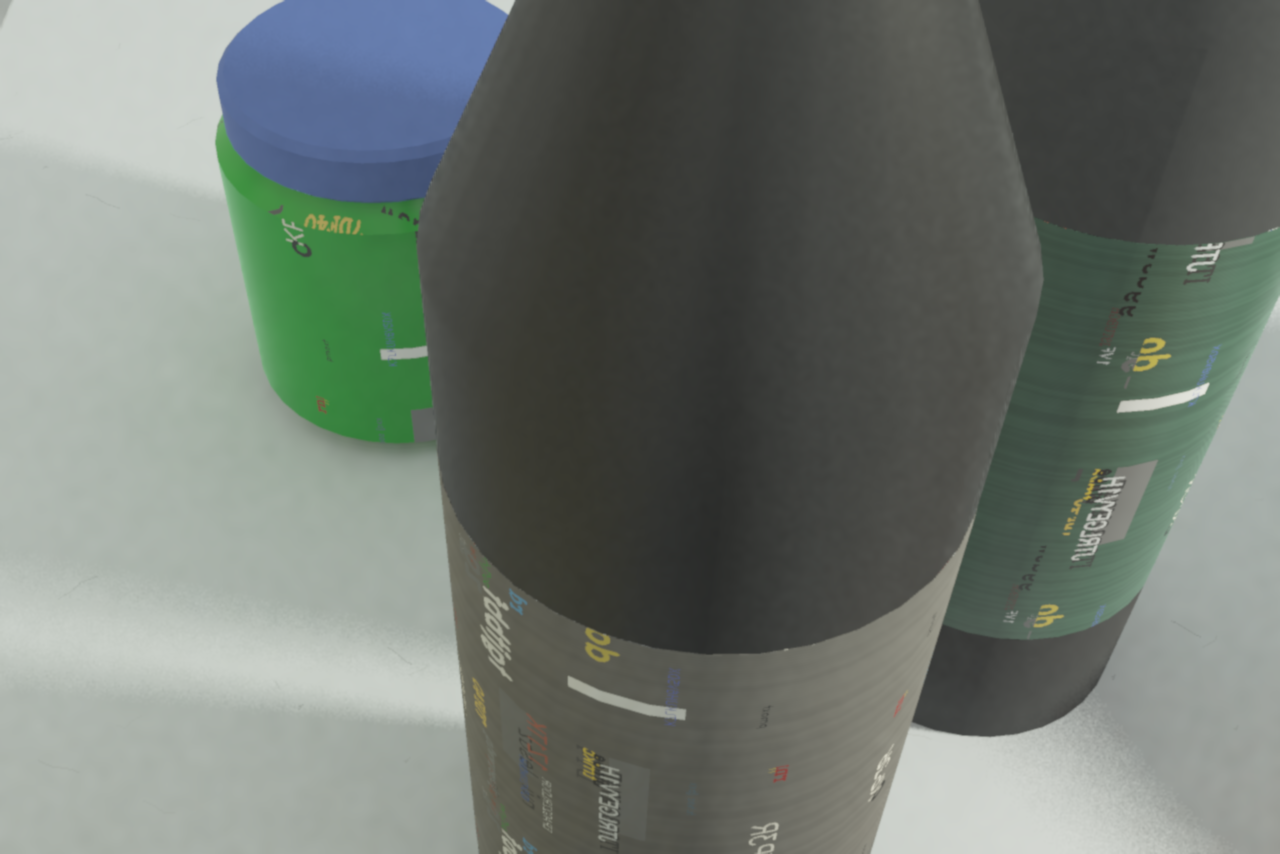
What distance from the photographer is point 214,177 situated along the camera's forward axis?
48.2cm

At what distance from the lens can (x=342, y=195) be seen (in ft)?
1.116

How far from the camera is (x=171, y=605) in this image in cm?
36.6

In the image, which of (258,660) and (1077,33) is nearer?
(1077,33)

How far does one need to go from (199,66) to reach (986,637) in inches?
13.95

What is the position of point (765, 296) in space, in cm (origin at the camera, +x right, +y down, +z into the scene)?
(1.3, -1.3, 14.8)

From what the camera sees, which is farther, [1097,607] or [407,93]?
[407,93]

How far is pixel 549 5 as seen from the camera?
149 millimetres

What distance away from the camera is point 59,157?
1.595 ft

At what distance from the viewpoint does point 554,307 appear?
0.507ft

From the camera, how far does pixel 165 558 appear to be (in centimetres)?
37.6

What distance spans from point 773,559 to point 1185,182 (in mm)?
106

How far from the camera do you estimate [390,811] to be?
0.330m

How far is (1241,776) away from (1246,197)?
0.167m

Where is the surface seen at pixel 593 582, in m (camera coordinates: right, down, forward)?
(-0.006, 0.019, 0.176)

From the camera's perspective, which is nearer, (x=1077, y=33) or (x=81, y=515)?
(x=1077, y=33)

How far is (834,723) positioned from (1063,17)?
10.8 centimetres
